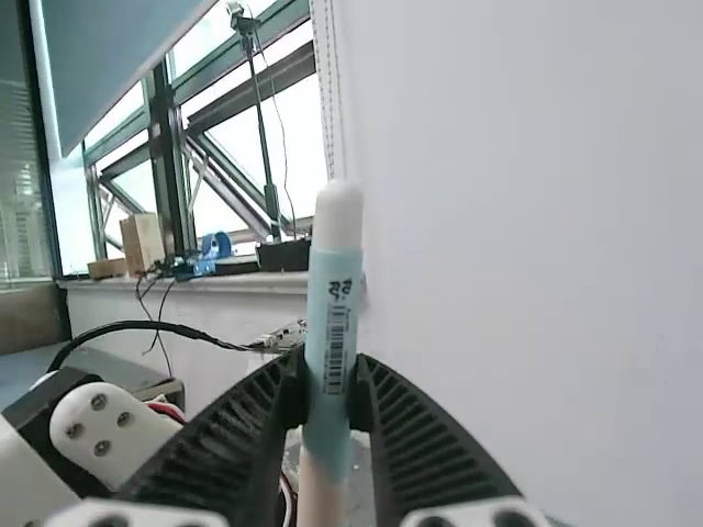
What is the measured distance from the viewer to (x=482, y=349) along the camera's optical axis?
2.063 ft

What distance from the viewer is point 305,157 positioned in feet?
3.963

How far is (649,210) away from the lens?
1.533 ft

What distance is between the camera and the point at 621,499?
0.509 metres

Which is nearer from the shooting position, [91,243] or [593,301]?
[593,301]

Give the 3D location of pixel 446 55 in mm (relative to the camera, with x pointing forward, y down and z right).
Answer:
(620, -261, 106)

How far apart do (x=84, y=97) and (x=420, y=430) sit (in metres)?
2.216

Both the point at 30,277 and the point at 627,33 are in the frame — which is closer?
the point at 627,33

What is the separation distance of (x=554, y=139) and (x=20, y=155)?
2.807 meters

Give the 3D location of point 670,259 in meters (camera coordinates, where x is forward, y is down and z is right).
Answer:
(0.457, -0.004, 0.284)

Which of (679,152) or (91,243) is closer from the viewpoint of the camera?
(679,152)

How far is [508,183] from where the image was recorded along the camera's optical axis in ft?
1.895

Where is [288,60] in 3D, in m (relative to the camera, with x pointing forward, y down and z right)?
(1.224, -0.501, -0.181)

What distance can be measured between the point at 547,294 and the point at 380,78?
38.2cm

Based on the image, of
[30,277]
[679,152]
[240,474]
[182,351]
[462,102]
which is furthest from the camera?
[30,277]

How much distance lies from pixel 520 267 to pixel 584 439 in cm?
19.8

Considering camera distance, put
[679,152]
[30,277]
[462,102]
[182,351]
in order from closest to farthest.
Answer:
[679,152] < [462,102] < [182,351] < [30,277]

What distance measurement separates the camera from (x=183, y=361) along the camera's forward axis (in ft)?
4.601

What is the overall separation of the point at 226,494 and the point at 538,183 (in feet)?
1.745

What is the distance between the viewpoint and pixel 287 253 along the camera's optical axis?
3.260 feet

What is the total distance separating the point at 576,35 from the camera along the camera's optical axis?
1.650 feet

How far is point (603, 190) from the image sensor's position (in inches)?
19.60

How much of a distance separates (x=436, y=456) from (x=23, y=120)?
3.094m
